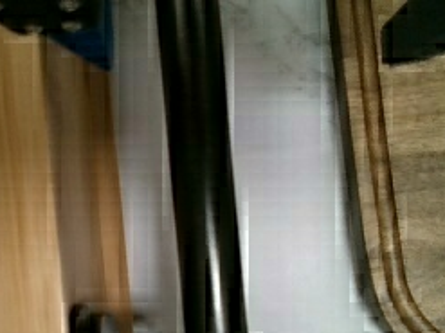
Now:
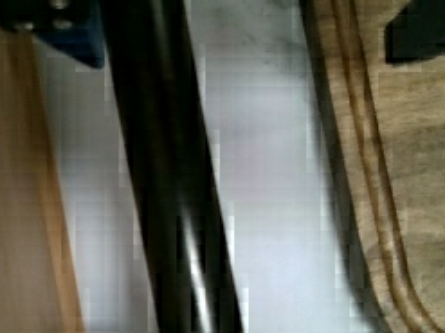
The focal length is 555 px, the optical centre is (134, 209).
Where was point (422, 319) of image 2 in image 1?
[413, 311]
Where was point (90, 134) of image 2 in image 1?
[148, 138]
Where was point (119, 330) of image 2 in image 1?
[155, 301]
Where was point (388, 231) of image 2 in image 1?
[389, 236]
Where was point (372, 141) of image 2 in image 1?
[381, 160]
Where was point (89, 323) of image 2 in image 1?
[135, 293]
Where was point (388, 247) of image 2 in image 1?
[388, 249]
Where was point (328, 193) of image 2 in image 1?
[343, 201]
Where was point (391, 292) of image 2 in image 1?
[388, 286]
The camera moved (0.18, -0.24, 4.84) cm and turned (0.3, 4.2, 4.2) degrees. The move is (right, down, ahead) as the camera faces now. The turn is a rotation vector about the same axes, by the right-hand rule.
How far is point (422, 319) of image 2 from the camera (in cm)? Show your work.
Match in image 1: (413, 311)
Lens distortion: small
With the camera's turn undone = (413, 311) rotated by (-0.3, -4.2, -4.2) degrees = (371, 292)
Parallax in x = 371 - 422 = -51 px
Pixels from centre = 371 - 134 = 237 px
Depth = (focal length × move right - pixels from centre × move ahead) / parallax = (555 × 0.18 - 237 × 4.84) / (-51) = (99.9 - 1147.08) / (-51) = -1047.18 / (-51) = 20.5 cm
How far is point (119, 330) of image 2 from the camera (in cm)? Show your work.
Match in image 1: (155, 301)
Lens distortion: small
With the camera's turn undone = (155, 301) rotated by (-0.3, -4.2, -4.2) degrees = (121, 304)
Parallax in y = 304 - 330 = -26 px
Pixels from centre = 304 - 209 = 95 px
Depth = (focal length × move down - pixels from centre × move ahead) / parallax = (555 × (-0.24) - 95 × 4.84) / (-26) = (-133.2 - 459.8) / (-26) = -593 / (-26) = 22.8 cm
